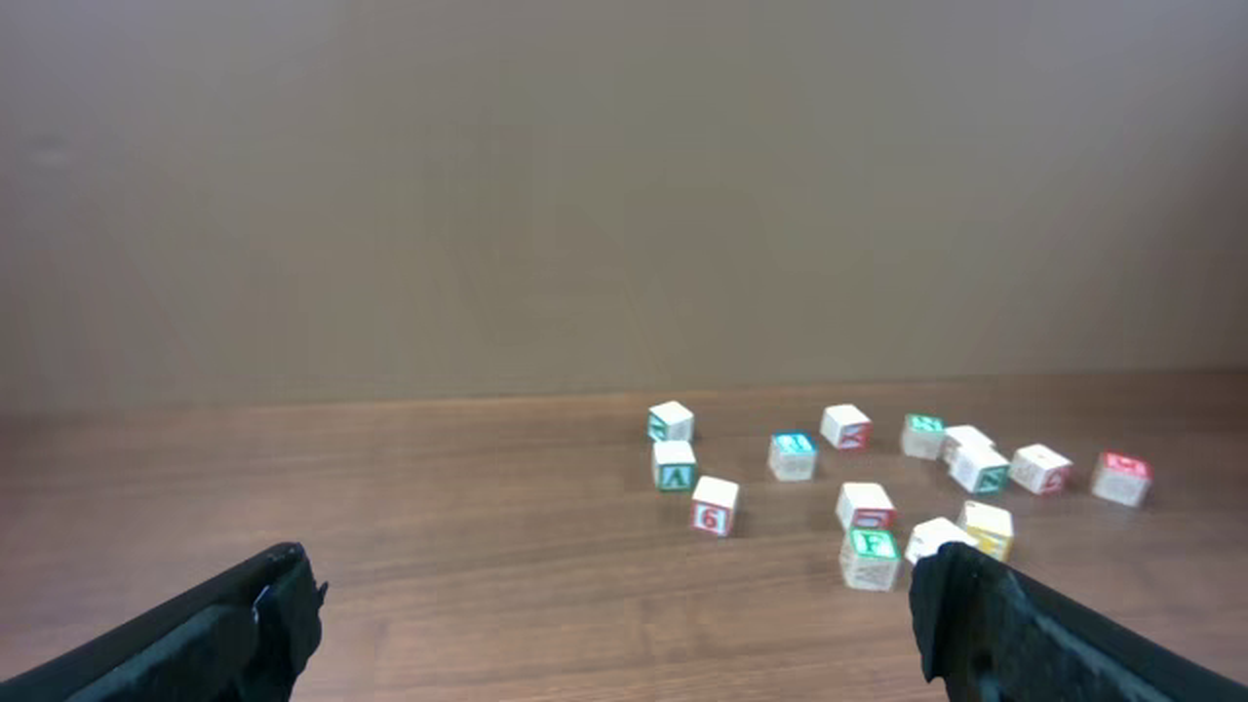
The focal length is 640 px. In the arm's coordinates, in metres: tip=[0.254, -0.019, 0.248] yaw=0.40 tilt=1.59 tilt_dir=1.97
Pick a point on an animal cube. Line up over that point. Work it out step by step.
Animal cube: at (716, 490)
Where the gripper would land: below the image
Offset right in the image ~ 0.080 m
Offset up in the image ~ 0.323 m
Image right, in the arm's axes = (cos(yaw), sin(yaw)) = (cos(0.40), sin(0.40)) = (0.921, 0.389)
Image up, in the arm's axes = (-sin(yaw), cos(yaw)) = (-0.389, 0.921)
Move = offset right * image right + offset up * image up = 0.080 * (0.921, 0.389) + 0.323 * (-0.389, 0.921) = (-0.052, 0.329) m
Goal = tip + move = (0.254, -0.019) + (-0.052, 0.329) = (0.202, 0.310) m
Distance to move = sqrt((-0.052)**2 + 0.329**2) = 0.333 m
Lined up before moving (within 0.02 m)? 0.333 >= 0.02, so no
